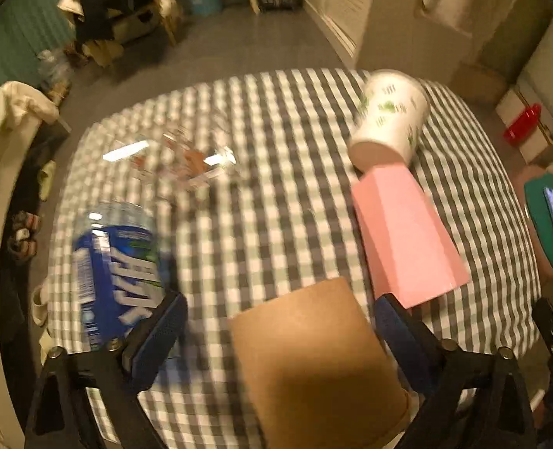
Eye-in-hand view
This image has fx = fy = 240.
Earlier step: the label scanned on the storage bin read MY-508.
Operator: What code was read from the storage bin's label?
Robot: MY-508
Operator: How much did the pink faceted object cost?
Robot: The photo doesn't show its price, so I can't tell.
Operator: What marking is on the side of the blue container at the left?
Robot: Large white lettering
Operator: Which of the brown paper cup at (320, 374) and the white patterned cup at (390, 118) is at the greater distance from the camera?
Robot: the white patterned cup
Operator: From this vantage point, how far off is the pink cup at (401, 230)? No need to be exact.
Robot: 13 cm
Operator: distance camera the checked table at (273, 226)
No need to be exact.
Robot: 19 cm
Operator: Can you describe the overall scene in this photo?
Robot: A robot's gripper is over a table with a checked cover, which holds several items including a brown object, a pink faceted one, a white patterned cup, a blue labelled container and something clear and shiny. Around the table is a grey floor with shoes and other household clutter.
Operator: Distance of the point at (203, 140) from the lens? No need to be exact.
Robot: 22 cm
